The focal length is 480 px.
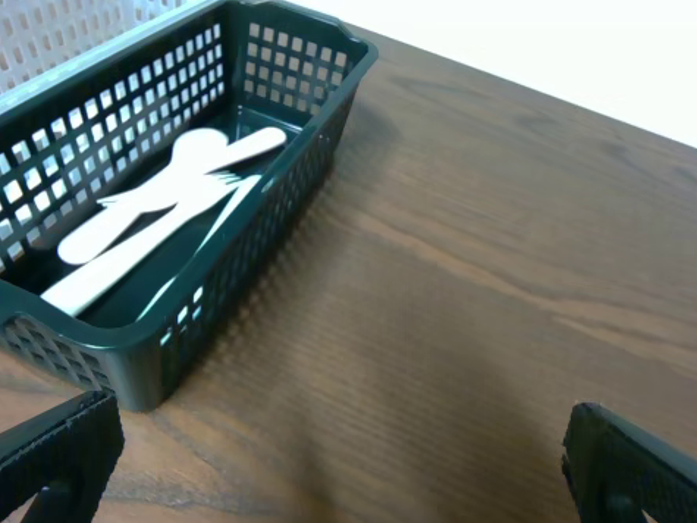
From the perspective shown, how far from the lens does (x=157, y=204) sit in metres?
0.300

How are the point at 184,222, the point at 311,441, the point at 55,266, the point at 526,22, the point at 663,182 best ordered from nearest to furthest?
the point at 311,441, the point at 55,266, the point at 184,222, the point at 663,182, the point at 526,22

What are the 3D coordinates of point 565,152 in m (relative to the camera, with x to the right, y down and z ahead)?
(0.214, -0.108, 0.471)

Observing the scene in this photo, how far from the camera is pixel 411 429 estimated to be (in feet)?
0.797

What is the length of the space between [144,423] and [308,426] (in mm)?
77

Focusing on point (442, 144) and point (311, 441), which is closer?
point (311, 441)

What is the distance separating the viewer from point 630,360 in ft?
0.992

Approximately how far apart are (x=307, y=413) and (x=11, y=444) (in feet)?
0.578

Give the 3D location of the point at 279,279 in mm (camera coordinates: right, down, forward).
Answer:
(-42, 11, 292)

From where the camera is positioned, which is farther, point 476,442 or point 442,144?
point 442,144

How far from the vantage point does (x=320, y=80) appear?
371 mm

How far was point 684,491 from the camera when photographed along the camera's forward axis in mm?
65

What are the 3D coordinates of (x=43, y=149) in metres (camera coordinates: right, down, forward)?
(-0.155, -0.057, 0.237)

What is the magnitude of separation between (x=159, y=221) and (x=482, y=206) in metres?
0.242

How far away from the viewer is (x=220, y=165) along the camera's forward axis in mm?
338

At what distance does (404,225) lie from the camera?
1.146ft

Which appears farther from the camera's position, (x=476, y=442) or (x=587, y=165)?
(x=587, y=165)

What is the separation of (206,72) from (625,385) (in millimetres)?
357

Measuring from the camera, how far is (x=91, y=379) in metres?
0.199

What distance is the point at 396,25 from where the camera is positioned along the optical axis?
0.577m

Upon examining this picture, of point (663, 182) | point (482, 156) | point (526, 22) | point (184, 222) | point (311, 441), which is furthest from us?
point (526, 22)

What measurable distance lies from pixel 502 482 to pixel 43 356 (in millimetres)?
219

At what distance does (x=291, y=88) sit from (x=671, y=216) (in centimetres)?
35.2
